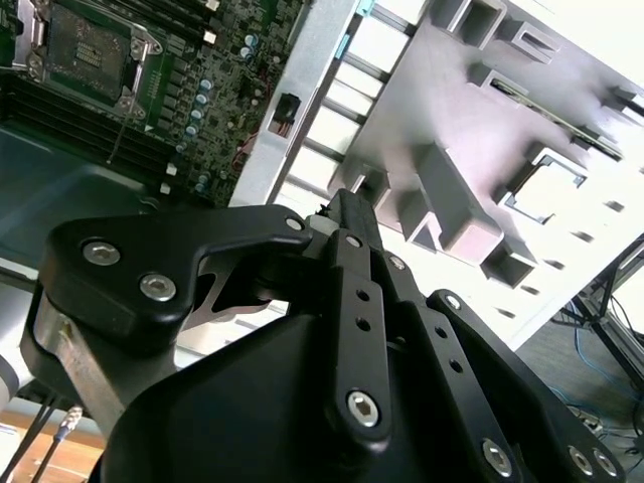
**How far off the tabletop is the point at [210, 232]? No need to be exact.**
approx. 0.27 m

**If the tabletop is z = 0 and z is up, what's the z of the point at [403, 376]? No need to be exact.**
approx. 0.29 m

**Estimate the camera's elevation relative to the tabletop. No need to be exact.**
approx. 0.35 m

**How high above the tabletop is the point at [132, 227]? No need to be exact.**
approx. 0.28 m

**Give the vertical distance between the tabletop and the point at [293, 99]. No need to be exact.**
approx. 0.17 m

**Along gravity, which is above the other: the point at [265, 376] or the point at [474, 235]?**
the point at [265, 376]

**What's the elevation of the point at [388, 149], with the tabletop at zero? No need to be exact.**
approx. 0.00 m

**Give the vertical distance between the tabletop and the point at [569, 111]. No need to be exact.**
approx. 0.00 m

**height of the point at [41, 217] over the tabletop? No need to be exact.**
approx. 0.12 m

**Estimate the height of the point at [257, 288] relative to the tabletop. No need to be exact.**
approx. 0.26 m

